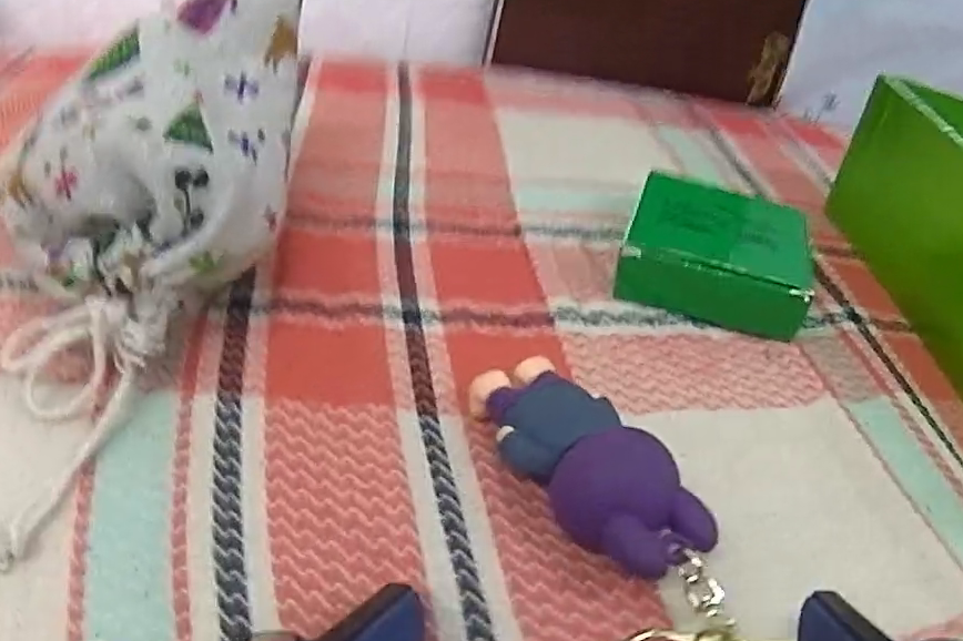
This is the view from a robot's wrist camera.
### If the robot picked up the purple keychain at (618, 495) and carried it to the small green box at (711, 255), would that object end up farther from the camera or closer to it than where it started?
Farther

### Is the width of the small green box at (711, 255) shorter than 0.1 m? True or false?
True

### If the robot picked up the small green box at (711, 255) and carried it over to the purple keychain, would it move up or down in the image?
Down

